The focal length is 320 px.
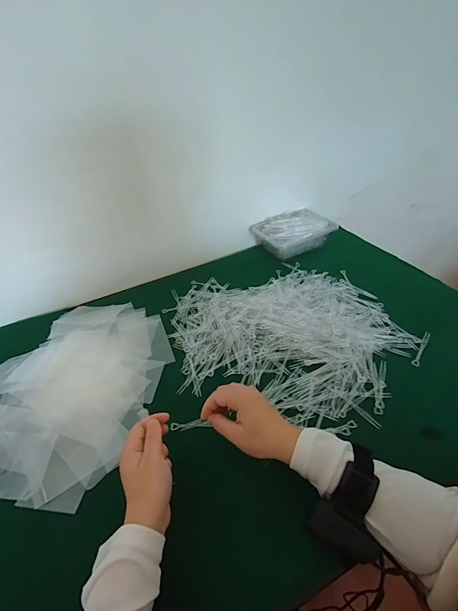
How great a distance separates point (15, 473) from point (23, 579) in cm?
31.5

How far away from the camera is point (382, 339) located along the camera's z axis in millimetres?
558

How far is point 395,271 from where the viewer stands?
2.204ft

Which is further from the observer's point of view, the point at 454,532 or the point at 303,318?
the point at 303,318

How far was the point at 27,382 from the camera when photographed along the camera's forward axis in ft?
1.663

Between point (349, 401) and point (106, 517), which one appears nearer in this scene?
point (106, 517)

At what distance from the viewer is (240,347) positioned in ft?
1.864

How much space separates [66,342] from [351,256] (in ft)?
2.010

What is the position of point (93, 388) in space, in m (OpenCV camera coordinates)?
(-0.210, 0.129, 0.503)

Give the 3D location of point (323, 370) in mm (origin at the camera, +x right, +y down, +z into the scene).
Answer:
(151, 104, 520)

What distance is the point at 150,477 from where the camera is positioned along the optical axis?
0.357 meters

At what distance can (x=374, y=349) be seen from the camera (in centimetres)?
53.6

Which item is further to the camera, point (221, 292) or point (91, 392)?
point (221, 292)

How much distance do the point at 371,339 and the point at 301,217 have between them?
0.364m

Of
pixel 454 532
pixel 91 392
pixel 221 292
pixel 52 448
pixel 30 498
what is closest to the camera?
pixel 454 532

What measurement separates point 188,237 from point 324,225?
0.363 metres

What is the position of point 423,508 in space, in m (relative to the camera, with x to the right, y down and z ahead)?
(0.195, 0.204, 0.325)

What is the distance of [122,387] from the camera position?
0.514 m

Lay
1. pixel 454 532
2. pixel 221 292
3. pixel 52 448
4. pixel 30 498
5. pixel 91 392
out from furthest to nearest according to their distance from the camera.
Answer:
pixel 221 292 > pixel 91 392 > pixel 52 448 > pixel 30 498 > pixel 454 532

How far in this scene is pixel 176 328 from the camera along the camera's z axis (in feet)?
2.042

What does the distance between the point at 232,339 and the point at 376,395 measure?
0.808 ft

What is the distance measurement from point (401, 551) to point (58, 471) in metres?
0.408

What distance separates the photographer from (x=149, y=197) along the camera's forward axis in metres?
0.860
